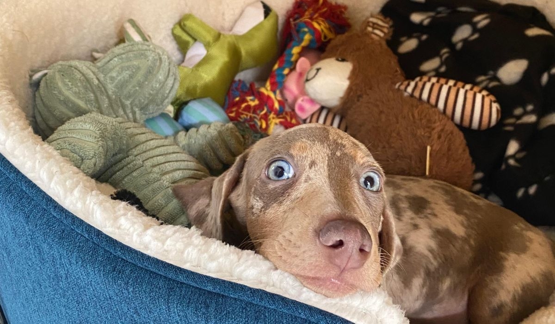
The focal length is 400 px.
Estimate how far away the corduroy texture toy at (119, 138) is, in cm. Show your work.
Endpoints: (31, 77), (188, 223)
Real size: about 13.2 cm
Size in the image = sqrt((188 - 31)^2 + (223 - 77)^2) = 214 px
Distance = focal length * real size / size in the image = 400 * 13.2 / 214 = 24.7 cm
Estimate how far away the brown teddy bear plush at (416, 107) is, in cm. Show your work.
Endpoints: (308, 70), (473, 184)
Real size: about 16.5 cm
Size in the image = sqrt((473 - 308)^2 + (184 - 70)^2) = 201 px
Distance = focal length * real size / size in the image = 400 * 16.5 / 201 = 32.8 cm
